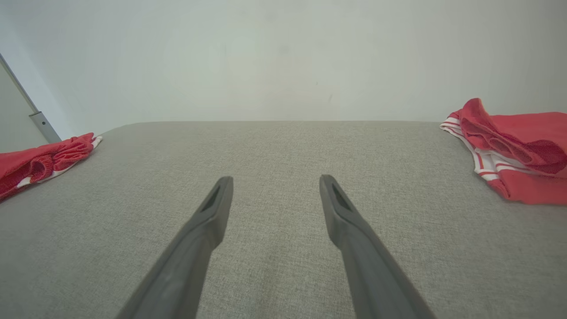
the spot at (x=221, y=14) observed depth (mm) = 514
the spot at (x=463, y=80) depth value (mm) = 444
nearer the camera, the spot at (x=289, y=235) or the spot at (x=363, y=17) = spot at (x=289, y=235)
